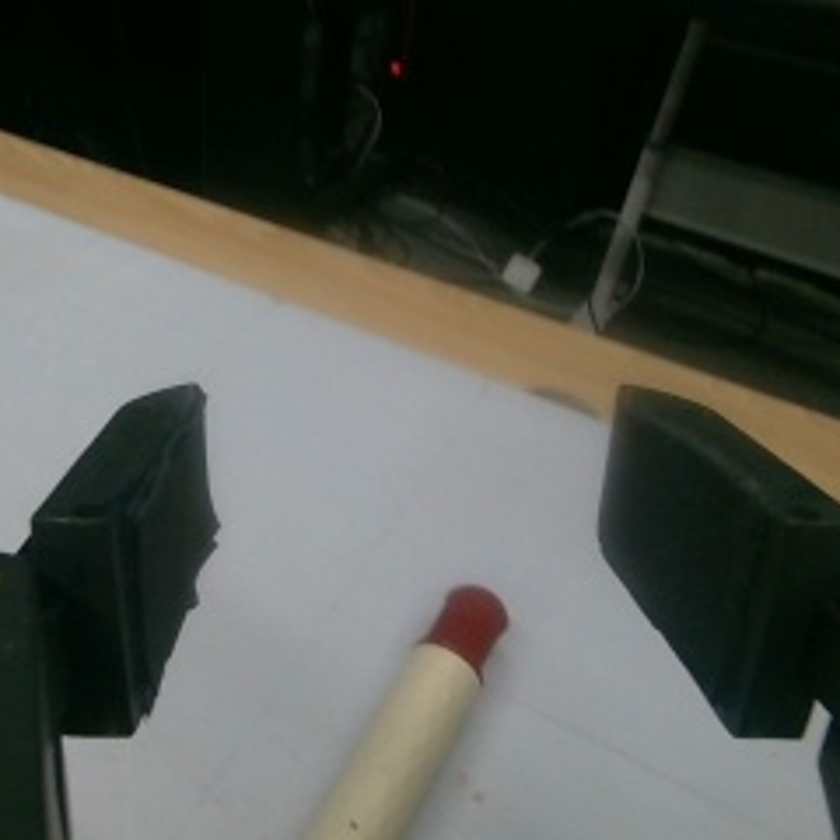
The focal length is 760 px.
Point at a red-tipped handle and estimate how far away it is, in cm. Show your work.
Pixel: (428, 691)
Opposite edges: (383, 705), (452, 746)
Size in pixels = √((452 - 383)² + (746 - 705)²) = 80 px
Actual size ≈ 2.2 cm
Depth = focal length · actual size / size in pixels = 760 · 2.2 / 80 = 20.9 cm
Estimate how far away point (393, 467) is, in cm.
31.6
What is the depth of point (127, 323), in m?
0.376
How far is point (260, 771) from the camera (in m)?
0.218
